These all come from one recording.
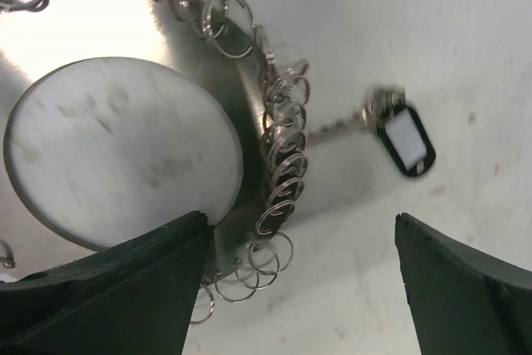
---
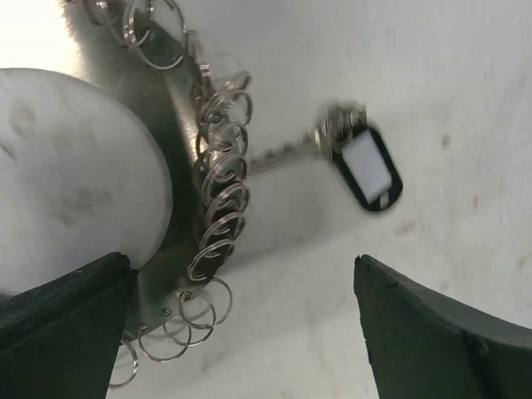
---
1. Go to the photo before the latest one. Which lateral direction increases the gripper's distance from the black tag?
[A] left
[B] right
[A]
